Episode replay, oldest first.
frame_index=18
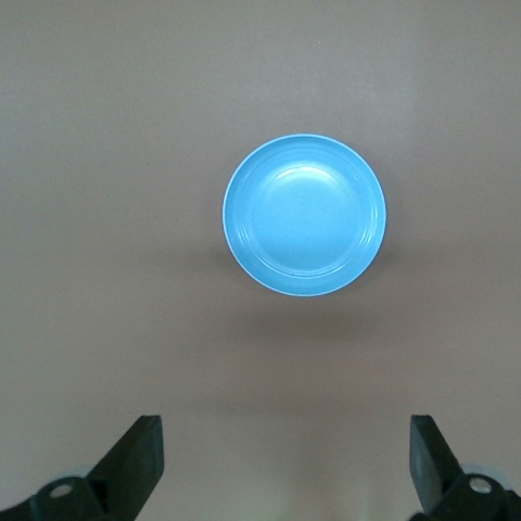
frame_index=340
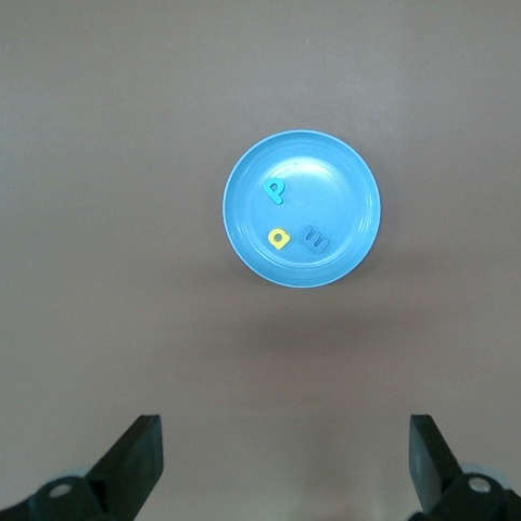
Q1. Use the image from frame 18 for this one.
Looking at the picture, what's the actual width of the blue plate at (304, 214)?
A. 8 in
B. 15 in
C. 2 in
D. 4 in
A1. A

